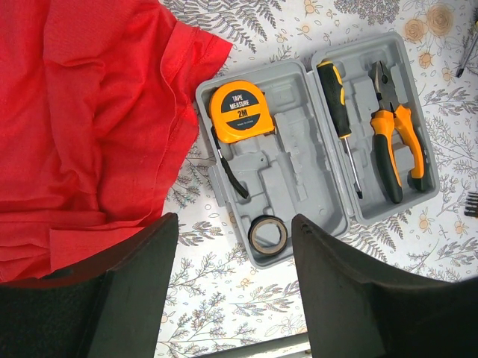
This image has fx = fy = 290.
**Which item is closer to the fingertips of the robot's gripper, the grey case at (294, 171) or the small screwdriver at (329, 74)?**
The grey case.

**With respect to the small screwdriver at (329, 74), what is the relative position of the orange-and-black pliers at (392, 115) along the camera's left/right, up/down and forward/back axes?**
Right by 7.8cm / down by 3.8cm / forward by 2.1cm.

